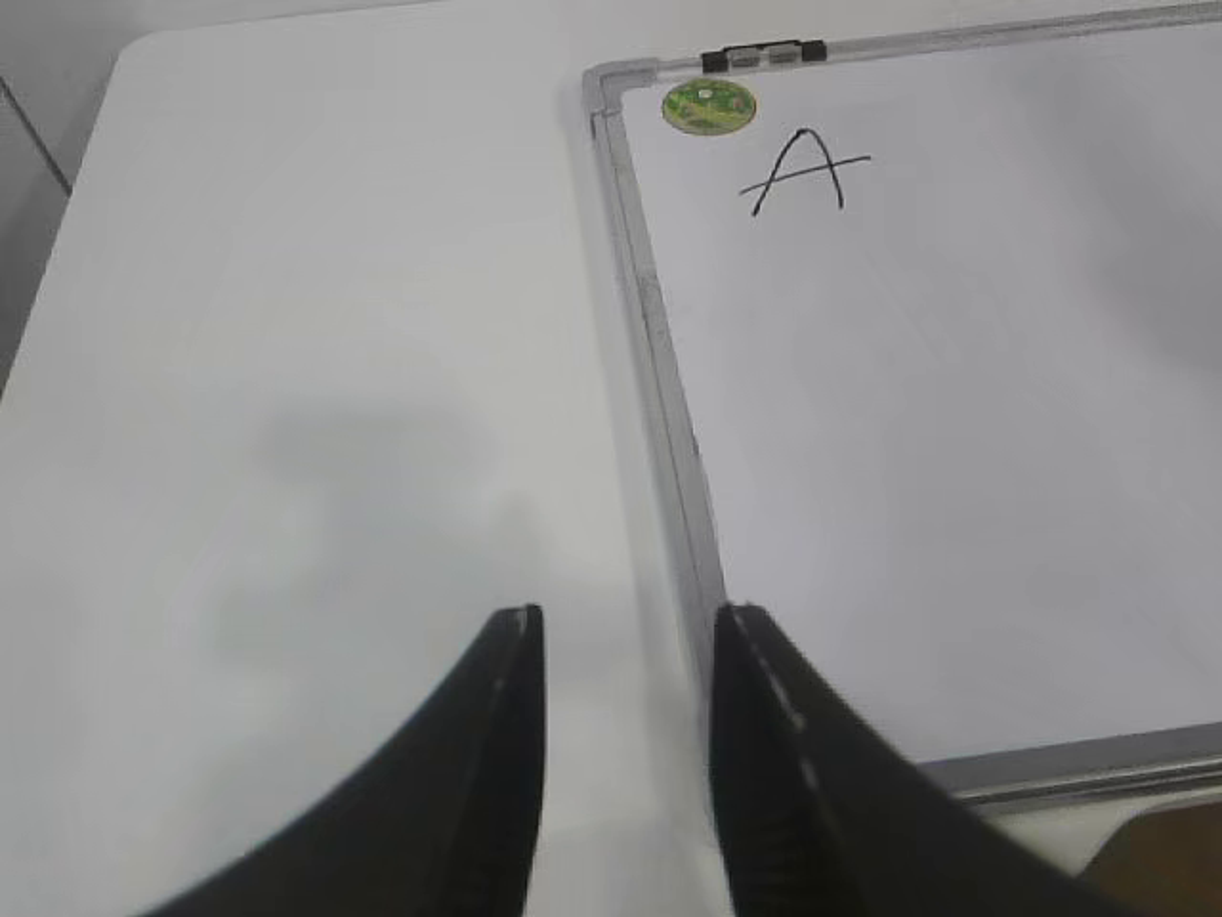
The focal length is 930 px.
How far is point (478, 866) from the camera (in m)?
0.072
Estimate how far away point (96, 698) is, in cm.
35.6
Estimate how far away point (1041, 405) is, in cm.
44.0
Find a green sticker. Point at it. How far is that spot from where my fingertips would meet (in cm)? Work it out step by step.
Where the fingertips would meet: pixel (633, 685), depth ≈ 12.0 cm
Green sticker: pixel (701, 106), depth ≈ 57.7 cm
Ahead = object depth - fingertip depth = 57.7 - 12.0 = 45.7 cm
Right of the fingertips ≈ 5.0 cm
Down from the fingertips ≈ -23.2 cm
Straight-line distance = √(ahead² + right² + down²) = √(45.7² + 5.0² + (-23.2)²) = 51.5 cm
